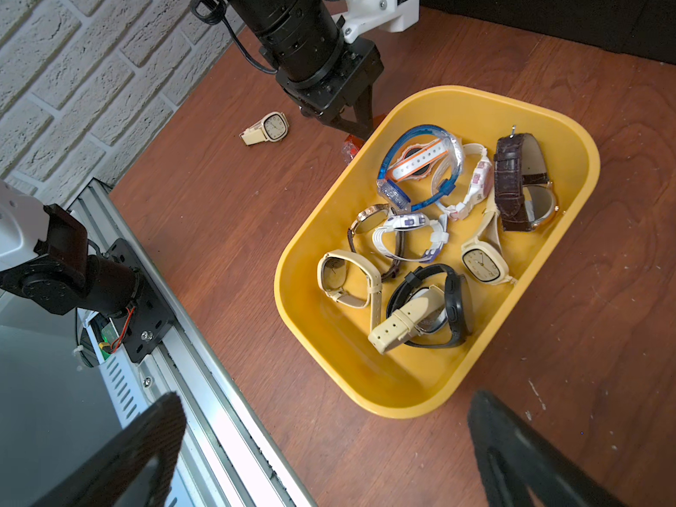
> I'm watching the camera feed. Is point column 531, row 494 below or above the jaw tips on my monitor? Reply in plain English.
Point column 531, row 494 appears below the jaw tips in the picture.
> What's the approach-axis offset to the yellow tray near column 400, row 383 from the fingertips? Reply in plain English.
Looks like 0.105 meters.
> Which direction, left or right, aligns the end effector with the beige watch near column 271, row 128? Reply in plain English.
I'd say left.
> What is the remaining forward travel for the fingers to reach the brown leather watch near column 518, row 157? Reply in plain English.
0.154 meters more.
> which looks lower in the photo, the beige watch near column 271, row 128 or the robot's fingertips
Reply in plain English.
In the photo, the robot's fingertips appear lower than the beige watch near column 271, row 128.
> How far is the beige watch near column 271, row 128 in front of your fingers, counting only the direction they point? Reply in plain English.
Around 0.368 meters to go.
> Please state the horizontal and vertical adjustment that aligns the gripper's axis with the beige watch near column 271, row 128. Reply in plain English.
Move the gripper 0.086 meters left and 0.042 meters up.
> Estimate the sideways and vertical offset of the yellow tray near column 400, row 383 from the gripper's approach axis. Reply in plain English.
Shift 0.057 meters right and 0.116 meters down.
